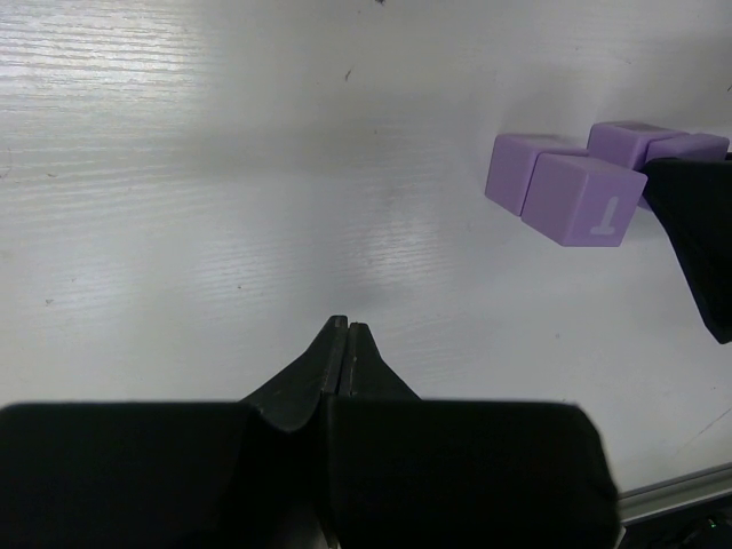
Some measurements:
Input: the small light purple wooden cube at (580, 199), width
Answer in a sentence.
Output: The physical width of the small light purple wooden cube at (580, 199) comes out to 3.9 cm.
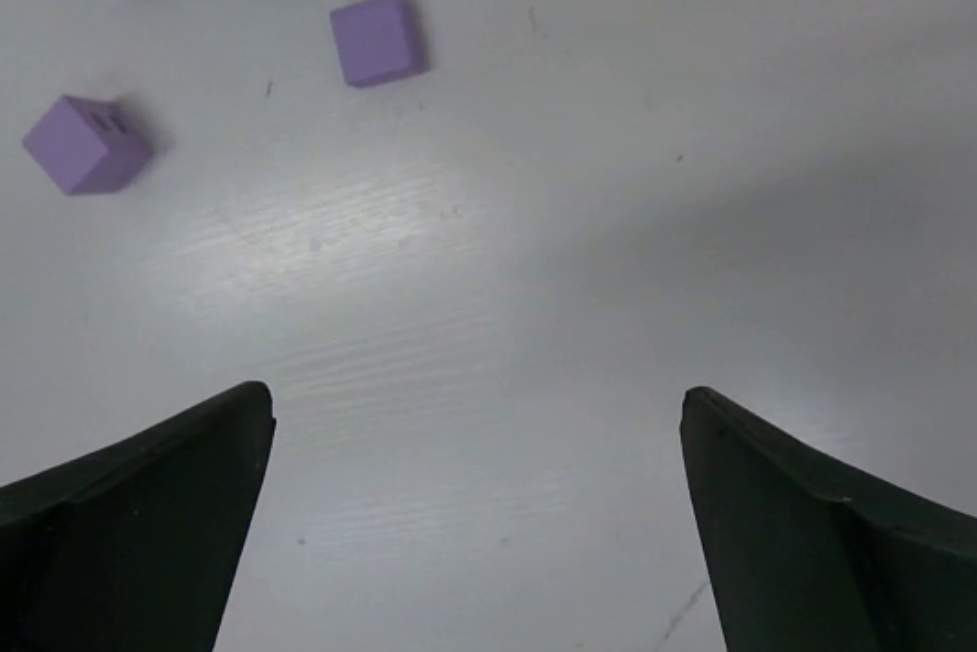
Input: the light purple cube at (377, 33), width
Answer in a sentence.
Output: The physical width of the light purple cube at (377, 33) comes out to 3.3 cm.
